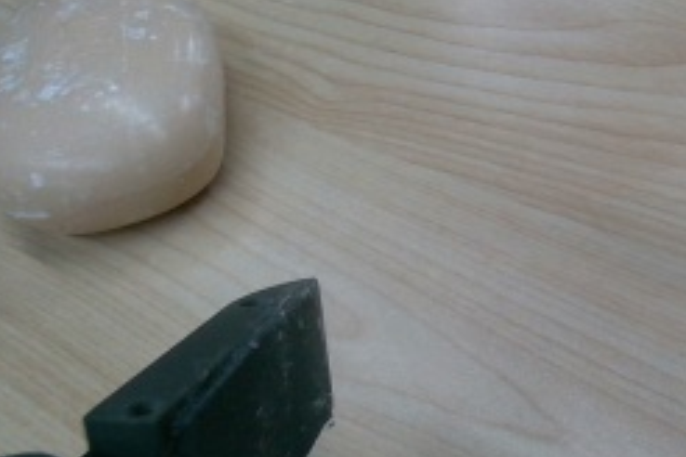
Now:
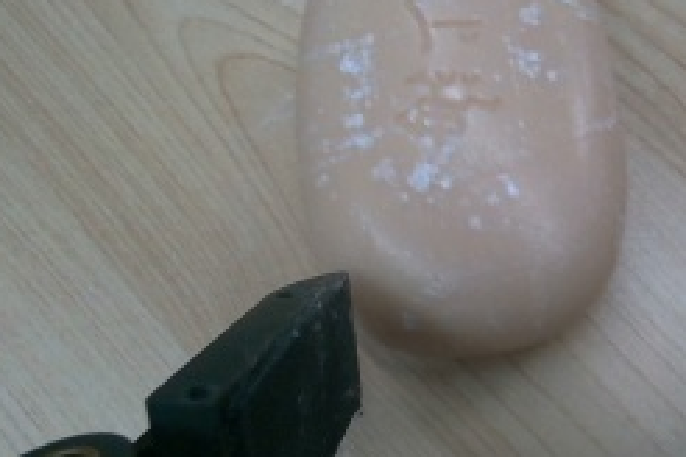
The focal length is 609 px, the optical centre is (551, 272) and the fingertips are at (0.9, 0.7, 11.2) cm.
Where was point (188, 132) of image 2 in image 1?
out of view
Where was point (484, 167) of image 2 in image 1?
[95, 80]
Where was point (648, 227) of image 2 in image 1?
[265, 143]
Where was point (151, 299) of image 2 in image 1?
out of view
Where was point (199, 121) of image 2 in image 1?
out of view
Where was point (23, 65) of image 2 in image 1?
out of view
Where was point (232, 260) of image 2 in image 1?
out of view
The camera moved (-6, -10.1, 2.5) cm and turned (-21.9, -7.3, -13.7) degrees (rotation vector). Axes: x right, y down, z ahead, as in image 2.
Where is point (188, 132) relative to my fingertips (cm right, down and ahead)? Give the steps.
Same point in image 1: out of view, so can't triangulate
Estimated depth ≈ 13.1 cm
Right of the camera = (x - centre x) · depth / focal length = (188 - 551) · 13.1 / 609 = -7.8 cm
Down from the camera = (y - centre y) · depth / focal length = (132 - 272) · 13.1 / 609 = -3.0 cm
From the fingertips = (right, down, depth) - fingertips = (-7.8, -3.0, 13.1) - (0.9, 0.7, 11.2) = (-8.7, -3.7, 1.9) cm
Between the fingers? no
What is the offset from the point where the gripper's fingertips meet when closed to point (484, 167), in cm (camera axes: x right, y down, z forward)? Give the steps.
Same point in image 1: (95, 80)
Lens distortion: small
Without the rotation = (95, 80) rotated by (21.9, 7.3, 13.7) degrees = (204, -316)
Parallax in y = -316 - 167 = -483 px
Pixels from centre = -316 - 272 = -588 px
Depth = (focal length · move down - pixels from centre · move ahead) / parallax = (609 · (-10.1) - (-588) · 2.5) / (-483) = (-6150.9 - (-1470)) / (-483) = -4680.9 / (-483) = 9.7 cm
Right of the camera = (x - centre x) · depth / focal length = (484 - 551) · 9.7 / 609 = -1.1 cm
Down from the camera = (y - centre y) · depth / focal length = (167 - 272) · 9.7 / 609 = -1.7 cm
From the fingertips = (right, down, depth) - fingertips = (-1.1, -1.7, 9.7) - (0.9, 0.7, 11.2) = (-2.0, -2.4, -1.5) cm
Between the fingers? no
